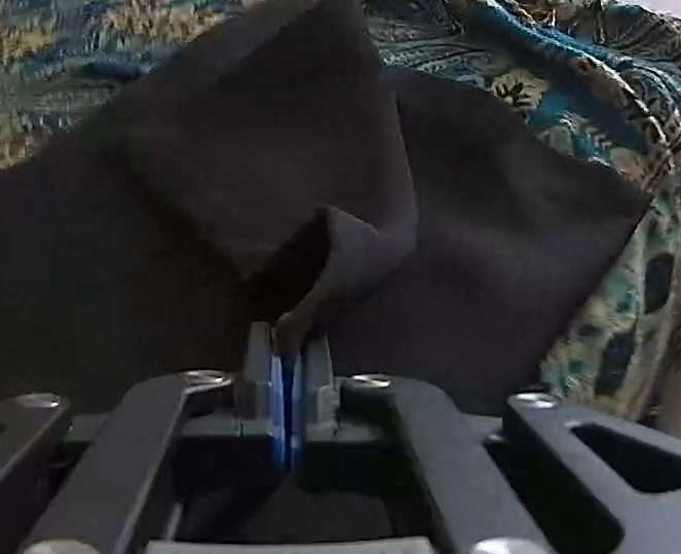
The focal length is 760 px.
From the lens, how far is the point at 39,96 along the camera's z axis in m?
0.338

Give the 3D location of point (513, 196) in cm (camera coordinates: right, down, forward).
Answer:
(6.3, -2.8, 27.3)

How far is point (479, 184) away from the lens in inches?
10.97

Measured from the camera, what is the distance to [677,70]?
0.340 metres

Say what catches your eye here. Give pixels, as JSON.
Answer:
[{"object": "black fabric pants", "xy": [193, 219]}]

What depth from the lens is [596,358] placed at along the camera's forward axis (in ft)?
0.814

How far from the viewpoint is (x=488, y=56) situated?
1.120ft

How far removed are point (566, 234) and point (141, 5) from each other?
0.280 metres

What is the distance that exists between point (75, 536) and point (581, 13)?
0.362 metres

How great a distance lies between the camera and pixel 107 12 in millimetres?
407

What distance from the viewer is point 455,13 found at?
1.178 feet

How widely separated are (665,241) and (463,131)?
0.094 metres

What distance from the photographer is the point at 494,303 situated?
0.791 feet

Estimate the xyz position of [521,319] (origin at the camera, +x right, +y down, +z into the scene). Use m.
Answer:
(0.057, 0.014, 0.238)

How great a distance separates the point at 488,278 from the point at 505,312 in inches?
0.57
